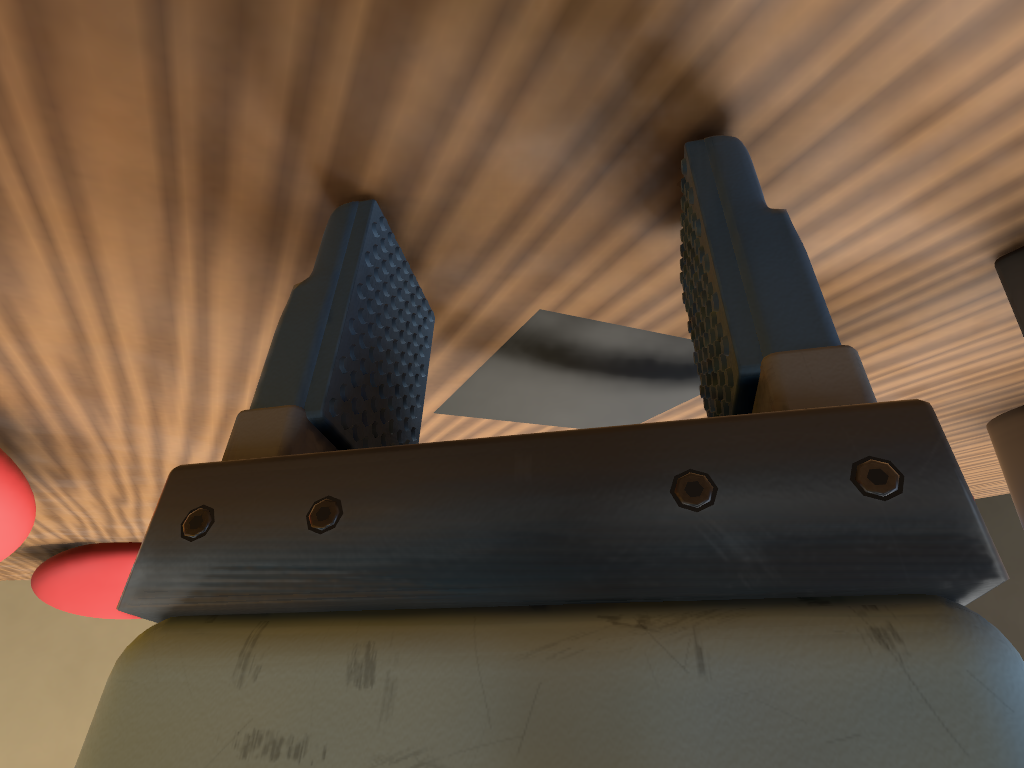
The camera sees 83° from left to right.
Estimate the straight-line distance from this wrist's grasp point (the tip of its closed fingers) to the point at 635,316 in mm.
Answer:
56

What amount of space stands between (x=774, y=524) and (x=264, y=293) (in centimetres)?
13.6

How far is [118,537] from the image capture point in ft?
1.724

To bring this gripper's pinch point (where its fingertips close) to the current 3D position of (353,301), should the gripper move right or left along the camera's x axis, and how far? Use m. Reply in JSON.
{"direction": "left", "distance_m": 0.034}

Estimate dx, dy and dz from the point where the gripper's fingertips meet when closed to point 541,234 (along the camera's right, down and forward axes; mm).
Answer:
(1, -3, 6)

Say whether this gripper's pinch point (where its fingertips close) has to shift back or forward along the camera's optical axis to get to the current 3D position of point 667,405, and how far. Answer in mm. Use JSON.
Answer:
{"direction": "forward", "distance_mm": 122}

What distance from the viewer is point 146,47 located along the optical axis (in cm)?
8.7

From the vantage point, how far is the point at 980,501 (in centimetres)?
330.2

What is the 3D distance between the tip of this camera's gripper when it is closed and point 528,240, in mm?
9

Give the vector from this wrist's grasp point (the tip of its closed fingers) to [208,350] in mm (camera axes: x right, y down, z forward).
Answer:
(-101, 20, 54)

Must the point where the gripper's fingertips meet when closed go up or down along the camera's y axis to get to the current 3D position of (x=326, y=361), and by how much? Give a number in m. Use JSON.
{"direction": "down", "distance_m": 0.027}

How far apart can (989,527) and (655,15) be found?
4.213m

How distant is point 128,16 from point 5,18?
0.017m

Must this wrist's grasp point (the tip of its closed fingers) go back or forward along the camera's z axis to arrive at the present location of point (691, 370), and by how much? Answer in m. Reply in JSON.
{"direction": "forward", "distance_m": 0.087}

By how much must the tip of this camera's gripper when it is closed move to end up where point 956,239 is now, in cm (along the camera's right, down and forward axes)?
(10.3, -0.5, 1.5)

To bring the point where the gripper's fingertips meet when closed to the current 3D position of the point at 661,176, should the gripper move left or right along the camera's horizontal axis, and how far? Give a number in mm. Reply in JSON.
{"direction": "right", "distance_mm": 24}

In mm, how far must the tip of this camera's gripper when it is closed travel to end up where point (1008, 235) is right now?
116

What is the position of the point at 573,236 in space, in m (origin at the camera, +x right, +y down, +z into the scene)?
(0.014, -0.034, 0.135)

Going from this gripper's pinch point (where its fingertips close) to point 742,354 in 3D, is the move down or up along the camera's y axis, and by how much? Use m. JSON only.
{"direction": "down", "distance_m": 0.027}

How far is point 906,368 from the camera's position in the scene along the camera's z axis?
0.222 m
